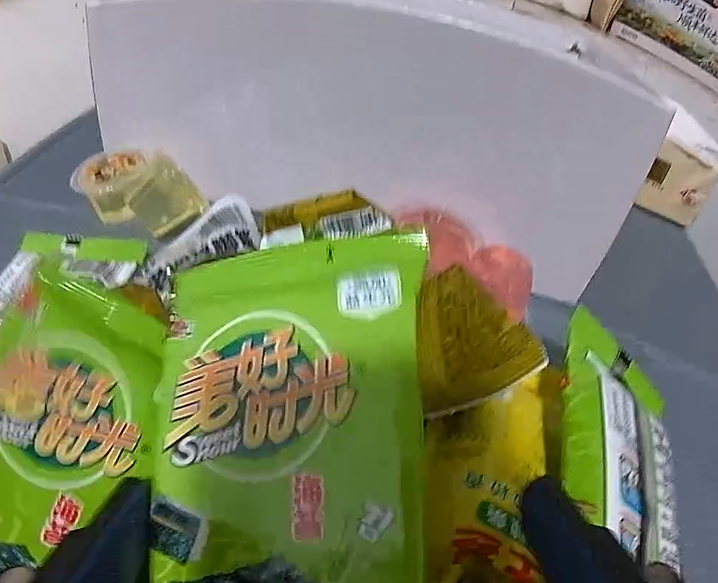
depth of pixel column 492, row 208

207 millimeters.

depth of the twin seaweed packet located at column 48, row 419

104 millimeters.

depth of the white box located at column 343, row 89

184 millimeters.

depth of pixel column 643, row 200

340 millimeters.

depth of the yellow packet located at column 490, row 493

117 millimeters.

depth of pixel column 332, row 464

94 millimeters.

